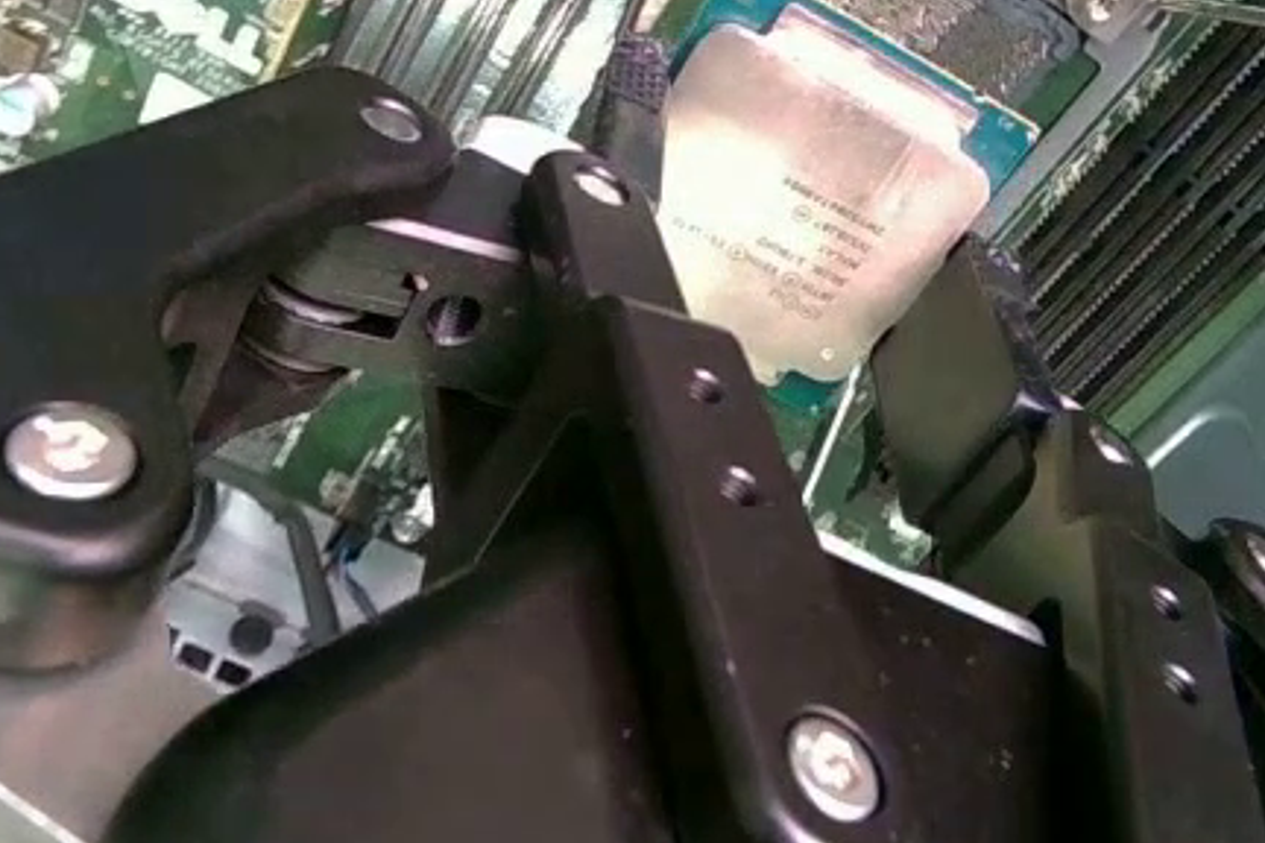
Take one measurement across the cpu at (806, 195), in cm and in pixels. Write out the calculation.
Actual size ~ 4.1 cm
Edge pixels: (663, 110), (932, 271)
Apparent size = sqrt((932 - 663)**2 + (271 - 110)**2) = 313 px
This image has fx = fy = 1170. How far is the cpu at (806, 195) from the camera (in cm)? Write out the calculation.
Distance = focal length * actual size / apparent size = 1170 * 4.1 / 313 = 15.3 cm
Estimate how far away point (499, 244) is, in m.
0.106
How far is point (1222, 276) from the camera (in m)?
0.208
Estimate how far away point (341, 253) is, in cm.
9.8
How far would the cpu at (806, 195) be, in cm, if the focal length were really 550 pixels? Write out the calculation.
Distance = focal length * actual size / apparent size = 550 * 4.1 / 313 = 7.2 cm
